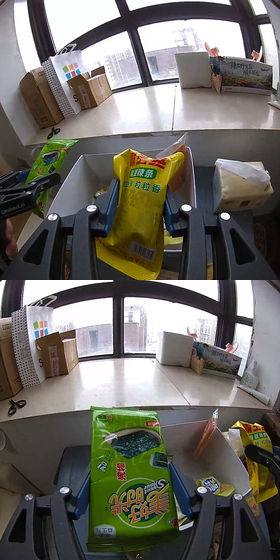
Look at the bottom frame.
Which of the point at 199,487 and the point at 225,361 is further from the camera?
the point at 225,361

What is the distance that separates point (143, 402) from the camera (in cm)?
34.0

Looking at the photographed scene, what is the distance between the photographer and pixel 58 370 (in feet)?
1.643

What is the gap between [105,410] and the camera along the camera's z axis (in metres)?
0.137

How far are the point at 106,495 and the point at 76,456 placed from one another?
12.17 inches

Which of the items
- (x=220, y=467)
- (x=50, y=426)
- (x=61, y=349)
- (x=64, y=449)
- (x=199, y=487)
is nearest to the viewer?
(x=199, y=487)

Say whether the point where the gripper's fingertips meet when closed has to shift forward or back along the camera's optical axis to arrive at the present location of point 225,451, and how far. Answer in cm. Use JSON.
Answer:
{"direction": "forward", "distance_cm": 13.3}

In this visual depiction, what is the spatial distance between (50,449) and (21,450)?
15.4 centimetres

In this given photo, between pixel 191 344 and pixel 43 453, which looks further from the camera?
pixel 191 344

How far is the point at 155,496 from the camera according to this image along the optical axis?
93mm

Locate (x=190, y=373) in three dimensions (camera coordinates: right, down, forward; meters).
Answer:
(0.248, -0.231, 0.584)

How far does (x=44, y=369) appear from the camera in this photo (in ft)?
1.565

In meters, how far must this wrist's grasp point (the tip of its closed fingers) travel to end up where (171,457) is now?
0.257

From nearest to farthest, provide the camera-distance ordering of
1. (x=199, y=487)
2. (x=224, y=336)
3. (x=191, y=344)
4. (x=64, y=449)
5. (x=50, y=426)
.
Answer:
1. (x=199, y=487)
2. (x=50, y=426)
3. (x=64, y=449)
4. (x=191, y=344)
5. (x=224, y=336)

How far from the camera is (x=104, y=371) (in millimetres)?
528

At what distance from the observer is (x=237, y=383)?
1.970 ft

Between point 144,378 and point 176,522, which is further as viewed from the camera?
point 144,378

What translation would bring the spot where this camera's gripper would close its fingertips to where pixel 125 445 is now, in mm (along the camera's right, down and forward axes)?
(-7, -21, -10)

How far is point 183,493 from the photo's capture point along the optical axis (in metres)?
0.079

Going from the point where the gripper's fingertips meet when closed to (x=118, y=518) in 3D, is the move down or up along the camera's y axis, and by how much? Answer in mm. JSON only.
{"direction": "down", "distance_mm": 28}

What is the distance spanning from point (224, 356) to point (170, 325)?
1.251 feet

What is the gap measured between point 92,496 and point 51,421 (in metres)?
0.303

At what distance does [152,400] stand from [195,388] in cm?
20.2

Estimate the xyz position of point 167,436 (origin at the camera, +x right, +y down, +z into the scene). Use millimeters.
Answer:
(64, 38, 306)

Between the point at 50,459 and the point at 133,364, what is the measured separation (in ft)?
1.828

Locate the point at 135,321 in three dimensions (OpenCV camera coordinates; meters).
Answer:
(-0.020, -0.598, 0.636)

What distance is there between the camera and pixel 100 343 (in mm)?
694
